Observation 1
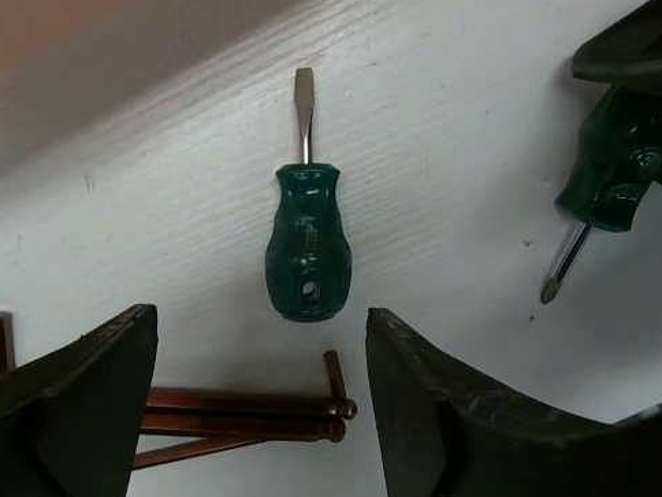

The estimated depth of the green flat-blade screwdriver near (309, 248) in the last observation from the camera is 20 cm.
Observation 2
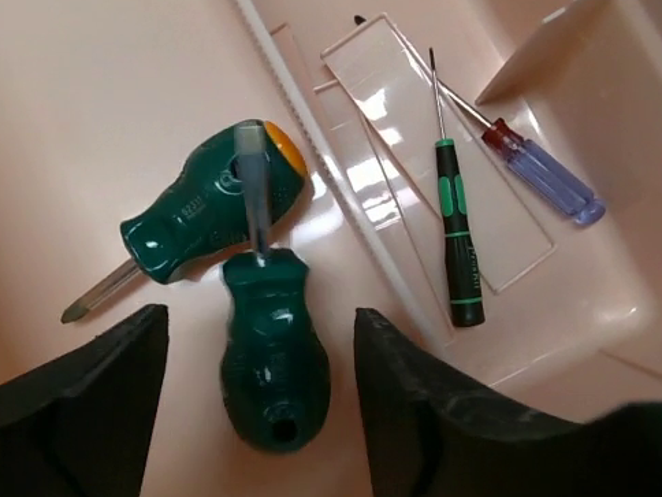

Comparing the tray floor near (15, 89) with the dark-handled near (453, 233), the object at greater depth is the dark-handled.
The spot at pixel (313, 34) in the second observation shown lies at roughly 31 cm from the camera.
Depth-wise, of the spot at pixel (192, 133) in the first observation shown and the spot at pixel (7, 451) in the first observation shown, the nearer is the spot at pixel (7, 451) in the first observation shown.
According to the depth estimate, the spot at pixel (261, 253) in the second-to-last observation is 23 cm from the camera.
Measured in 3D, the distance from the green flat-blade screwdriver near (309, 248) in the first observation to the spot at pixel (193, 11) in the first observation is 10 cm.
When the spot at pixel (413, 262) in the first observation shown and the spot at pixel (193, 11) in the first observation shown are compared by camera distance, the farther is the spot at pixel (413, 262) in the first observation shown.
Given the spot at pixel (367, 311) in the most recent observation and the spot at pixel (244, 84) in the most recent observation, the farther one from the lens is the spot at pixel (244, 84) in the most recent observation.
